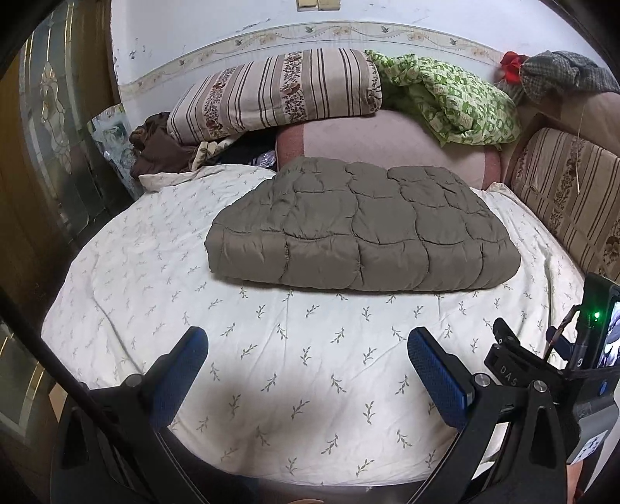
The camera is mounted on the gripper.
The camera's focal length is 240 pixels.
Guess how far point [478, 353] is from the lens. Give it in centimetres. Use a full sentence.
Along the camera's viewing axis, point [478, 353] is 24.6 cm out.
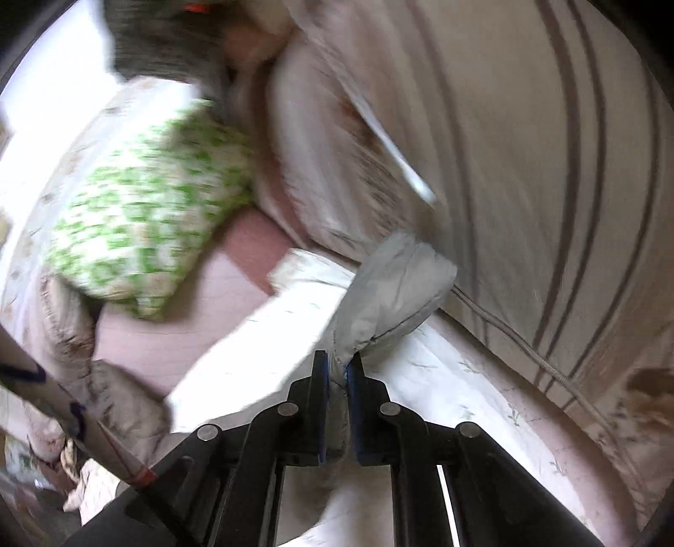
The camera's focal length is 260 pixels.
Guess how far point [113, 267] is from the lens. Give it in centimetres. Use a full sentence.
Along the camera's viewing axis, point [113, 267] is 26.7 cm out.
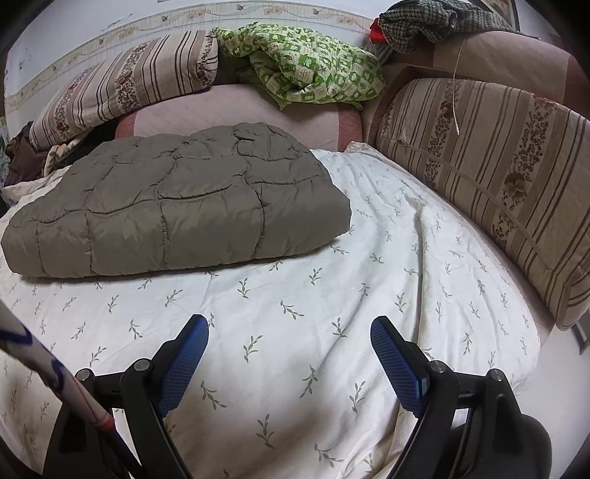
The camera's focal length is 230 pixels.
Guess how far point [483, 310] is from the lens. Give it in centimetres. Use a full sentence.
Along the camera's viewing axis, point [483, 310] is 20.5 cm out.
